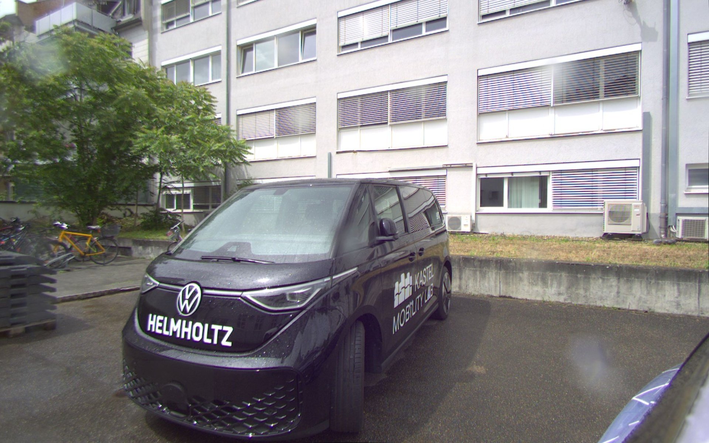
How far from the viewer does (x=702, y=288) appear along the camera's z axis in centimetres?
531

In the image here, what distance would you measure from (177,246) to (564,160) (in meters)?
11.0

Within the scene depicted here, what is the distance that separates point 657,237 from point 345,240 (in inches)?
418

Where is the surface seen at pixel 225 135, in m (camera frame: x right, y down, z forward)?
(-5.06, -3.20, 14.87)

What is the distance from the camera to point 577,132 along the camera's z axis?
10.7 meters

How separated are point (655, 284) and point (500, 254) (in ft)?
7.43

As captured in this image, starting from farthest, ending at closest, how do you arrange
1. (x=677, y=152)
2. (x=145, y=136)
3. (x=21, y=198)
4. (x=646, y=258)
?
(x=21, y=198) → (x=145, y=136) → (x=677, y=152) → (x=646, y=258)

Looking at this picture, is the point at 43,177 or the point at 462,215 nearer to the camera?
the point at 462,215

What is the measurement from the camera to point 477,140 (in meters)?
11.9

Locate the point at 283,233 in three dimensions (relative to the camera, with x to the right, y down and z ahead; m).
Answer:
(-0.84, 0.20, 4.64)

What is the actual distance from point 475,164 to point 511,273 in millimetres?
6161

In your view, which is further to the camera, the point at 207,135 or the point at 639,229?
the point at 207,135

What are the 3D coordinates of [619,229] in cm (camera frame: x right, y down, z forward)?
(727, 31, 986)

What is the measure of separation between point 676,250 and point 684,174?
358 centimetres

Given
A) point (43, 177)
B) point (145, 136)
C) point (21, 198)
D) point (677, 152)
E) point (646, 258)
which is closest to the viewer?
point (646, 258)

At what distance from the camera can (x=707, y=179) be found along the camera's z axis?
31.2 ft

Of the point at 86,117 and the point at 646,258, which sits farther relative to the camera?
the point at 86,117

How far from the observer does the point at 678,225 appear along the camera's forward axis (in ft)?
31.5

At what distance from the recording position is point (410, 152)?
42.4ft

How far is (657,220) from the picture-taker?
388 inches

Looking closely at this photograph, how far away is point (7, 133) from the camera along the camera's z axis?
34.9ft

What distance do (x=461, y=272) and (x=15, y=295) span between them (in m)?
6.64

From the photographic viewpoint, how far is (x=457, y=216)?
11868 millimetres
